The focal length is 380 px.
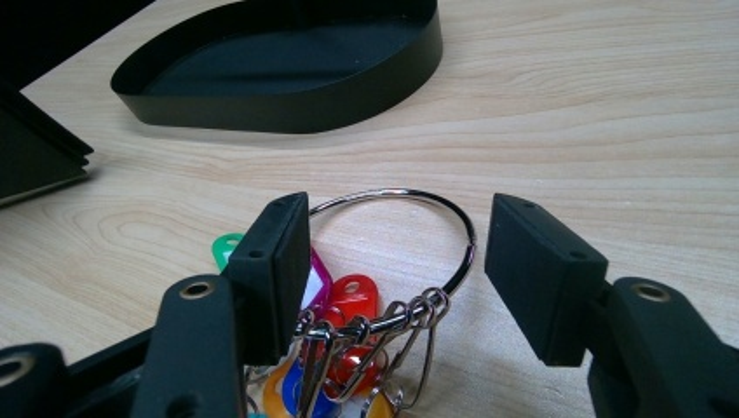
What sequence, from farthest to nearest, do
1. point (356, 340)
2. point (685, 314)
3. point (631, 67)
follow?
point (631, 67), point (356, 340), point (685, 314)

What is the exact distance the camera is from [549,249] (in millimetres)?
75

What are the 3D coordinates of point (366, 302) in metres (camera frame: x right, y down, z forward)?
(-0.001, 0.035, 0.141)

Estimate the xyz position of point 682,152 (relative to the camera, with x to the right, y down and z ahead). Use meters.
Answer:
(0.128, -0.023, 0.154)

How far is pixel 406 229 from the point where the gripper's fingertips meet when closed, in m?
0.055

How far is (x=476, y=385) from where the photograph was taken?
118 millimetres

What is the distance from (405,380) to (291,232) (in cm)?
7.0

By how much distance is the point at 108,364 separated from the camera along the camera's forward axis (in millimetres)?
63

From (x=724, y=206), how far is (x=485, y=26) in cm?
19.0

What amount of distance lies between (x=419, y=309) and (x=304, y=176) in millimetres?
123

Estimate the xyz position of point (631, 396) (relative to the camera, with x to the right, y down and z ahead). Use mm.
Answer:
(42, 30, 61)

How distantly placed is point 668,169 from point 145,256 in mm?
250

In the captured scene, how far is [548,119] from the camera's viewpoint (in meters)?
0.188

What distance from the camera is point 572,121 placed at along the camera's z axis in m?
0.183

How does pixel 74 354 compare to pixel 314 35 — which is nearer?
pixel 74 354

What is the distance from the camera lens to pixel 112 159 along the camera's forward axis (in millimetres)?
291

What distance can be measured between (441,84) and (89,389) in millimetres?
222

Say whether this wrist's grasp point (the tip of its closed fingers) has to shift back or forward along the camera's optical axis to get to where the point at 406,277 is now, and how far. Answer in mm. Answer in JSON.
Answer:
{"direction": "forward", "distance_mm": 38}

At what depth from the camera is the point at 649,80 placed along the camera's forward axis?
0.187m

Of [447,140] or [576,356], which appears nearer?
[576,356]

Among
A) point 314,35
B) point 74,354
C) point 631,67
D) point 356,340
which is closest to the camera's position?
point 356,340

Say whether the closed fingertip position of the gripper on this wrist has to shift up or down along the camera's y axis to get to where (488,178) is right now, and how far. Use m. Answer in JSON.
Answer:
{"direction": "up", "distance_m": 0.020}

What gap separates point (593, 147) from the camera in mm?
169

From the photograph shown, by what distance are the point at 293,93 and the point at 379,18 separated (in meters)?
0.150

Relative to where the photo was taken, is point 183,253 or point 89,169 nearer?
point 183,253

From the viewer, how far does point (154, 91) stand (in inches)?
14.22

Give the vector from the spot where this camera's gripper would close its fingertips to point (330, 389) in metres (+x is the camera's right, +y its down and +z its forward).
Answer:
(-0.020, 0.048, 0.002)
